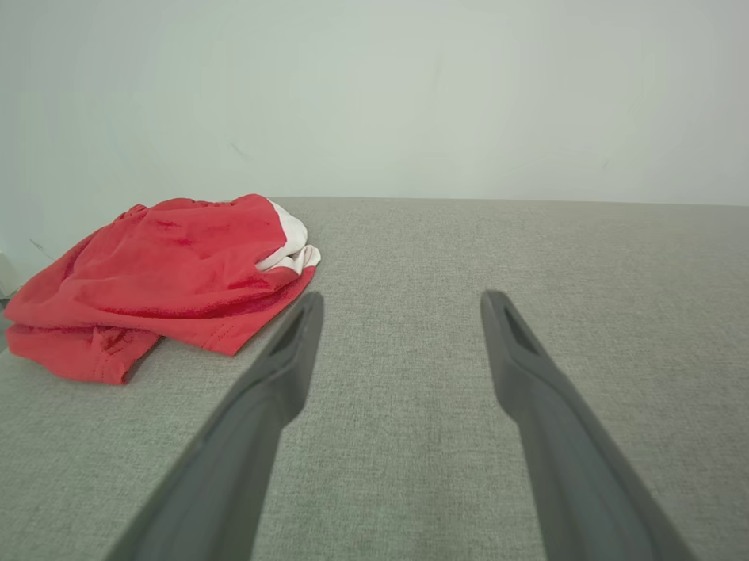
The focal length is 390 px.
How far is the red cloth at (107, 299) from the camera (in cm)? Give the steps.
Physical span ≈ 17.2 cm
Opposite edges: (14, 324), (260, 260)
Span in pixels = sqrt((260 - 14)^2 + (324 - 260)^2) = 254 px
Distance from the camera = focal length * physical span / span in pixels = 390 * 17.2 / 254 = 26.4 cm
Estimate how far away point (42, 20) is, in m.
0.533
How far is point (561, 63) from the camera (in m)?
0.526
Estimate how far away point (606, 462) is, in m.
0.062
